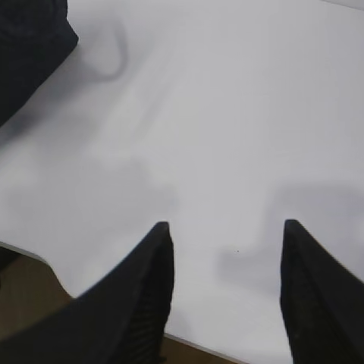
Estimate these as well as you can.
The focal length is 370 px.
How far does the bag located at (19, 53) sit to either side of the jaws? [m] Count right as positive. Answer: -0.216
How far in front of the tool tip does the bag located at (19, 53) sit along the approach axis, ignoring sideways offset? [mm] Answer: 326
